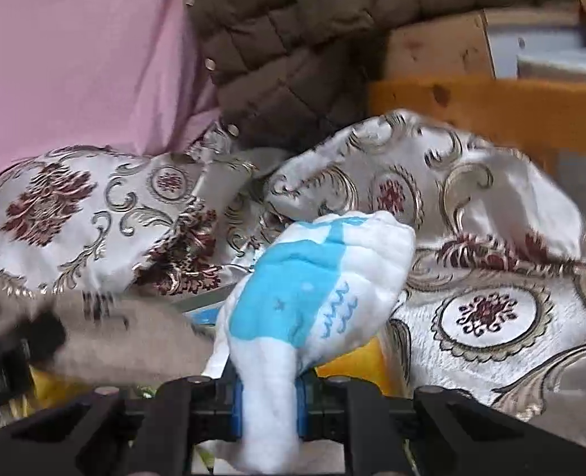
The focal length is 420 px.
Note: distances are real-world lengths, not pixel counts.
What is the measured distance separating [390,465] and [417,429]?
0.027m

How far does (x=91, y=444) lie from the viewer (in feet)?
0.206

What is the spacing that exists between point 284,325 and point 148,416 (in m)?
0.050

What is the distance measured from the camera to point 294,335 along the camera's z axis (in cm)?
11.4

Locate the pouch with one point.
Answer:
(120,332)

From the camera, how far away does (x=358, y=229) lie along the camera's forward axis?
141 mm

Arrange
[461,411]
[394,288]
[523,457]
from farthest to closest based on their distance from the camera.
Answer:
[394,288], [461,411], [523,457]

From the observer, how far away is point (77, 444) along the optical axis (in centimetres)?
6.0

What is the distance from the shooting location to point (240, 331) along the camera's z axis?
11.7cm

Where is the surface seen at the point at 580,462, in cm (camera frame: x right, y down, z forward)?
(4.9, 3.6, 5.0)

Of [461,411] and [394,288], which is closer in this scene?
[461,411]

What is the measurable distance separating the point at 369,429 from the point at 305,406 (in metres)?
0.027

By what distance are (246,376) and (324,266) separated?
0.042 metres

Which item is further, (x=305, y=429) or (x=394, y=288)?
(x=394, y=288)

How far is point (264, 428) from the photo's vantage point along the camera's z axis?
9.7 cm

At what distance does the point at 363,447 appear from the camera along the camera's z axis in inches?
2.62

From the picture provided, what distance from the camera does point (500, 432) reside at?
0.068 meters

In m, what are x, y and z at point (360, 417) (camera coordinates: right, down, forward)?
(0.014, 0.037, 0.080)
